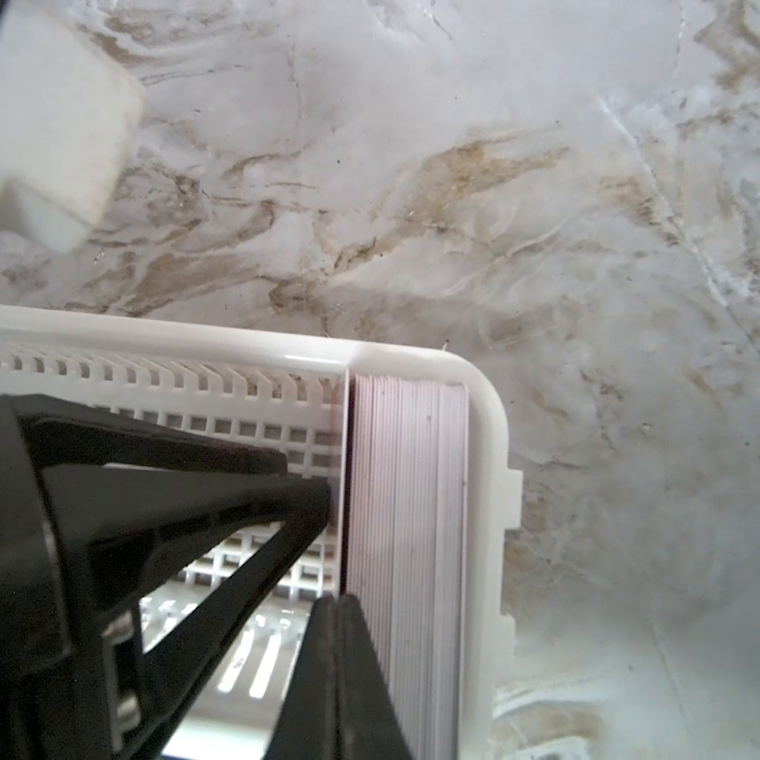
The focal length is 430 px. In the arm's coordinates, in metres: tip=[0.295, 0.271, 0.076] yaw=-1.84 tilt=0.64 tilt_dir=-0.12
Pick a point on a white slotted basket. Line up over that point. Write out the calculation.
White slotted basket: at (246, 386)
Spot straight below the gripper: (350, 556)
Gap right in the picture ≈ -0.038 m
Gap up in the picture ≈ 0.057 m
Picture right, in the arm's axes = (cos(yaw), sin(yaw)) = (cos(-1.84), sin(-1.84)) = (-0.266, -0.964)
Picture up, in the arm's axes = (-sin(yaw), cos(yaw)) = (0.964, -0.266)
Move = gap right × picture right + gap up × picture up = -0.038 × (-0.266, -0.964) + 0.057 × (0.964, -0.266) = (0.065, 0.021) m
Target = tip + move = (0.295, 0.271) + (0.065, 0.021) = (0.360, 0.292) m
Distance to move = √(0.065² + 0.021²) = 0.068 m
Lined up before the move (within 0.02 m)? 0.068 ≥ 0.02, so no
